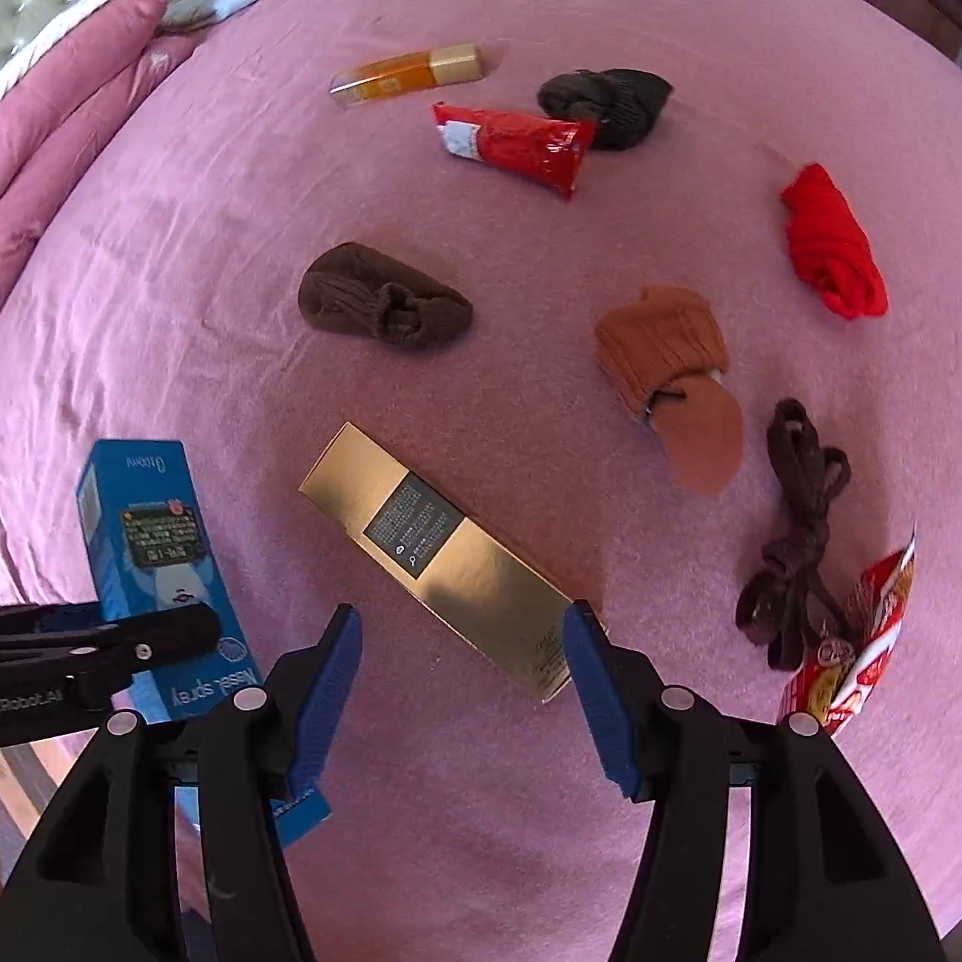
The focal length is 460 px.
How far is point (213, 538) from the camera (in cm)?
22.7
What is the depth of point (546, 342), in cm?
19.6
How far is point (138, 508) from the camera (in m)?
0.135
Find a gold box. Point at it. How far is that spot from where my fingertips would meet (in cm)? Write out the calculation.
Where the fingertips would meet: pixel (463, 621), depth ≈ 12.9 cm
Gold box: pixel (444, 559), depth ≈ 15.9 cm
Ahead = object depth − fingertip depth = 15.9 − 12.9 = 3.0 cm
Right of the fingertips ≈ -0.6 cm
Down from the fingertips ≈ -1.4 cm
Distance = √(ahead² + right² + down²) = √(3.0² + (-0.6)² + (-1.4)²) = 3.4 cm
